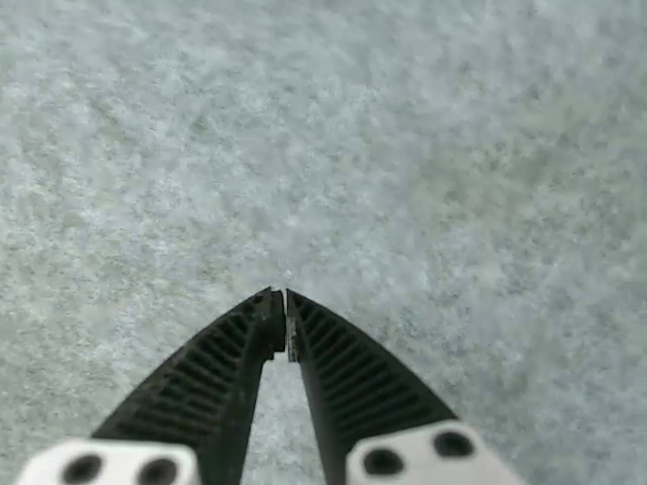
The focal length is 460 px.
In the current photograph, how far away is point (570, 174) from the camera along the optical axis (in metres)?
0.163

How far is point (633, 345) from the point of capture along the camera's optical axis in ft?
0.633

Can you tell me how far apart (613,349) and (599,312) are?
0.021m

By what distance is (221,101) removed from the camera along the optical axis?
0.522ft

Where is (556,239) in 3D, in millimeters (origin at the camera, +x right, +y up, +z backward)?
(90, -1, -174)

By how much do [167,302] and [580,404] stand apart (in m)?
0.189

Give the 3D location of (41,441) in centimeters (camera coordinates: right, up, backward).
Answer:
(-13.8, -10.3, -23.0)

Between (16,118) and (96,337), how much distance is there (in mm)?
96

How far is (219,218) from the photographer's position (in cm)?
17.7

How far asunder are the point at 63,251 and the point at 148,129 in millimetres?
65

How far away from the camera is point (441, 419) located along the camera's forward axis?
0.275ft

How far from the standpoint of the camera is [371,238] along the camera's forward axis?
17.7cm

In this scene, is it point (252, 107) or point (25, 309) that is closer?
point (252, 107)

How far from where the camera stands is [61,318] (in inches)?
7.88

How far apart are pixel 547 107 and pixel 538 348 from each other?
100mm

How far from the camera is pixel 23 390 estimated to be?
217 mm

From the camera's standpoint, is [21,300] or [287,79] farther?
[21,300]

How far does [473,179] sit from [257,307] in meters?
0.094

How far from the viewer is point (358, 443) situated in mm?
79

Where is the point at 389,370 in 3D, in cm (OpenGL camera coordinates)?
(1.5, -2.9, -9.8)

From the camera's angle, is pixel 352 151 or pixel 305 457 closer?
pixel 352 151
